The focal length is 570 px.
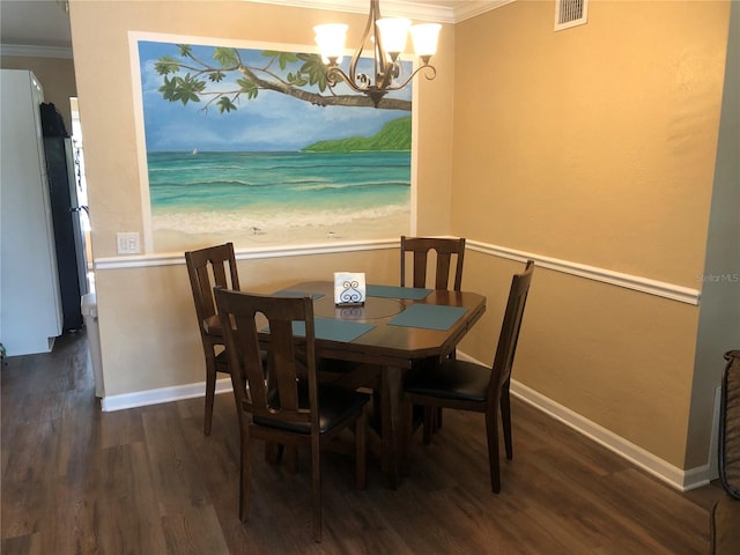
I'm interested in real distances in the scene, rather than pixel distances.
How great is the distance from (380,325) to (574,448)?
1.26 metres

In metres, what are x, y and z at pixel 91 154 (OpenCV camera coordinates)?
(-1.51, -0.67, 3.07)

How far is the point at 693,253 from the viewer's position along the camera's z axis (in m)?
2.36

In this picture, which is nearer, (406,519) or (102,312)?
(406,519)

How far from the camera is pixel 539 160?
3195 mm

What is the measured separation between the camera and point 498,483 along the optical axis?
2.46 m

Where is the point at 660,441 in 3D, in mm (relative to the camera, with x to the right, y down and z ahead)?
(1330, 748, 2586)

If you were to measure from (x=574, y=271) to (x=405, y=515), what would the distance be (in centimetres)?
153

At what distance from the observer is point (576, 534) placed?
86.9 inches

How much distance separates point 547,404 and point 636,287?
3.17 feet

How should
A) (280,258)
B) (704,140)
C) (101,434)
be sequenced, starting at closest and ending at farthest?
(704,140) → (101,434) → (280,258)

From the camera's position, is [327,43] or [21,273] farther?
[21,273]

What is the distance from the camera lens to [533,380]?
339cm

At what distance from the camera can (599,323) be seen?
9.43 ft

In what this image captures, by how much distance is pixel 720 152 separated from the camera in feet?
7.36

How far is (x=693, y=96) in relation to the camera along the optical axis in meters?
2.30

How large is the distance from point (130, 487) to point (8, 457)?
2.47ft

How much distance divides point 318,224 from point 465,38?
1.58 m

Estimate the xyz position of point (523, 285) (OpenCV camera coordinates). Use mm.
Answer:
(631, 31, 2330)

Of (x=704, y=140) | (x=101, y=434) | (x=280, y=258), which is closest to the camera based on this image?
(x=704, y=140)

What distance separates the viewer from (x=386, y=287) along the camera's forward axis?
125 inches

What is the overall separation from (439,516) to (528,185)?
6.26 ft

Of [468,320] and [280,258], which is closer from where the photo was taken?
[468,320]
